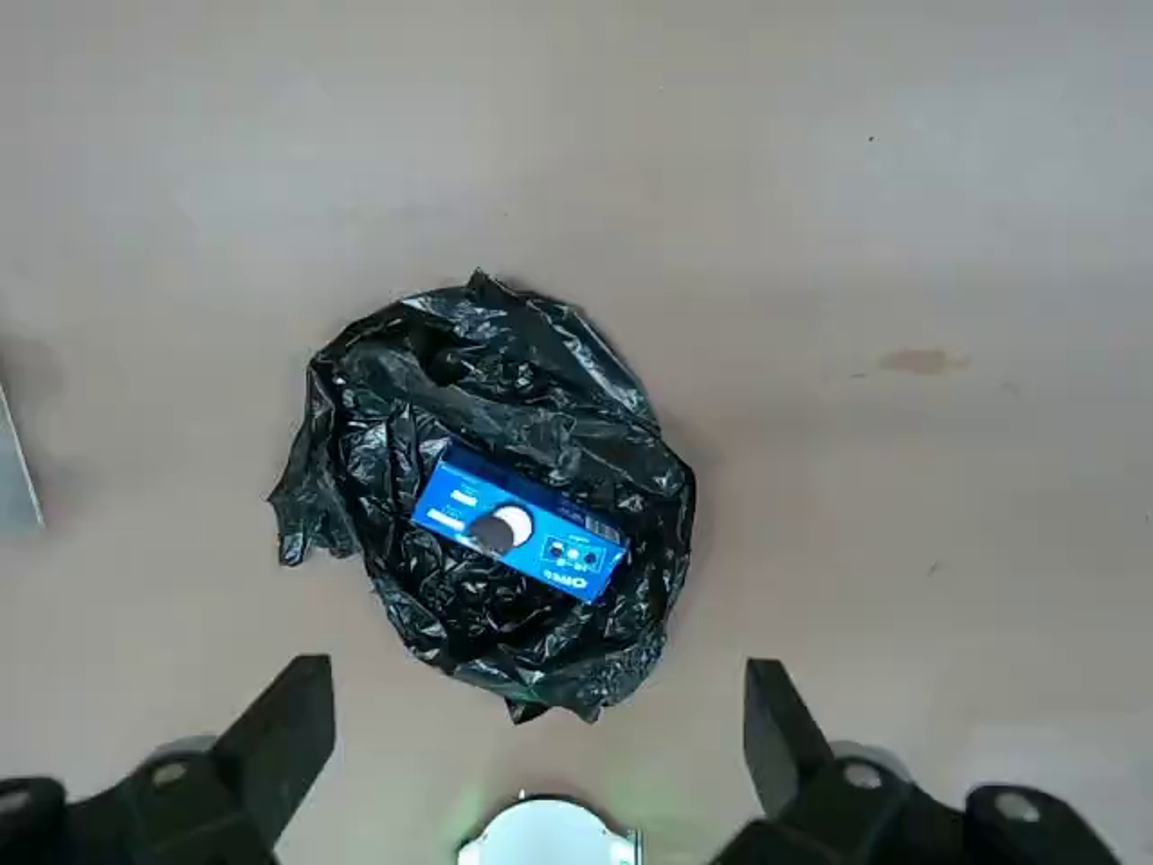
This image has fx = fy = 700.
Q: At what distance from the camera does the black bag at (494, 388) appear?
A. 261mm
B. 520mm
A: B. 520mm
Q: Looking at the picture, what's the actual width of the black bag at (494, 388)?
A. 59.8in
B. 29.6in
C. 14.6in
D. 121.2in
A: C. 14.6in
